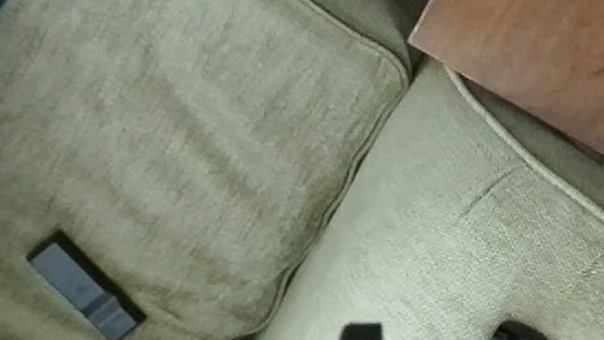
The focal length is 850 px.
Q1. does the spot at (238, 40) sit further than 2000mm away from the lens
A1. No

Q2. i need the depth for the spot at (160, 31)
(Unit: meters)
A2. 0.842m

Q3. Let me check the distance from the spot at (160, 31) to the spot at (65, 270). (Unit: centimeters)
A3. 26.7cm

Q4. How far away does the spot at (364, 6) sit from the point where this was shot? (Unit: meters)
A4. 0.832m

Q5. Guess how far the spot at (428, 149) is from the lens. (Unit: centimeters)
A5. 73.2cm

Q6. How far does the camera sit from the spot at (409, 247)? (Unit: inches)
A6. 27.9in

